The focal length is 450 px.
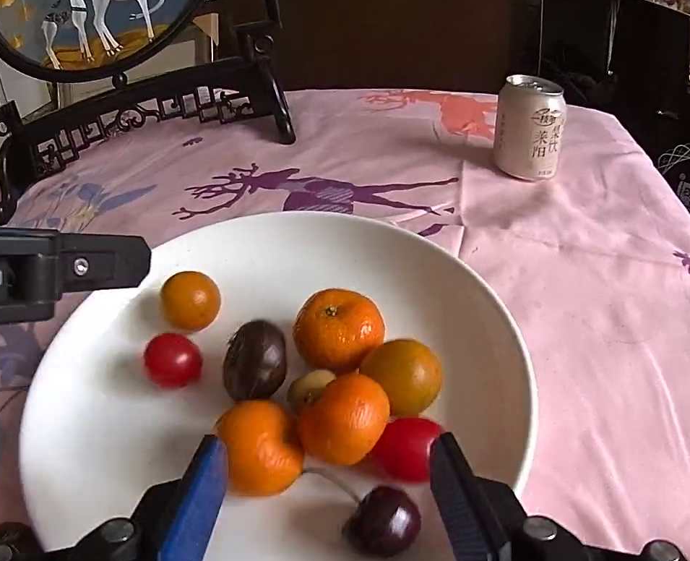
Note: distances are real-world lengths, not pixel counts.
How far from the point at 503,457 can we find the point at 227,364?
13.4 cm

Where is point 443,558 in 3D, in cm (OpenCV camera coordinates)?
(3.6, 9.7, 13.2)

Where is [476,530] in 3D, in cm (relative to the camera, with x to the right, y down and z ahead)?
(2.7, 4.8, 7.5)

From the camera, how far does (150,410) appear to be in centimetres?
21.4

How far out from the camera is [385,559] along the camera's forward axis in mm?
148

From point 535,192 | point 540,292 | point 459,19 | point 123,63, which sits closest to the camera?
point 540,292

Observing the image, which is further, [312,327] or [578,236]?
[578,236]

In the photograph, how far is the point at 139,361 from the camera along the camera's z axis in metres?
0.24

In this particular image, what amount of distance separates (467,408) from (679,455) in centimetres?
12.3

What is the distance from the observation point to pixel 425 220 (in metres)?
0.33

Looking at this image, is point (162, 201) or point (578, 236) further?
point (162, 201)

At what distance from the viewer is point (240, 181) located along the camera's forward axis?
0.40 metres

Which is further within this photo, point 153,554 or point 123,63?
point 123,63

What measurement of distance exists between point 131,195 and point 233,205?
4.95 inches

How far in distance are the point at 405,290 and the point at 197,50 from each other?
116.4 cm

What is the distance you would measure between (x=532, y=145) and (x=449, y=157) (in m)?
0.09

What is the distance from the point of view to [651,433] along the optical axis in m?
0.18

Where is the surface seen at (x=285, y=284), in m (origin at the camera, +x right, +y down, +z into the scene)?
(-0.037, 0.002, 0.275)

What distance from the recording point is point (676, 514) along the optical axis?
0.14m

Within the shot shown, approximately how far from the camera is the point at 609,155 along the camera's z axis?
418 mm

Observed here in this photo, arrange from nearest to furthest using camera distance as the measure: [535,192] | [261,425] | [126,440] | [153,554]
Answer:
[153,554] < [261,425] < [126,440] < [535,192]

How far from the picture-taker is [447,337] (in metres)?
0.23

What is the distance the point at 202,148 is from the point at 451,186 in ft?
0.94
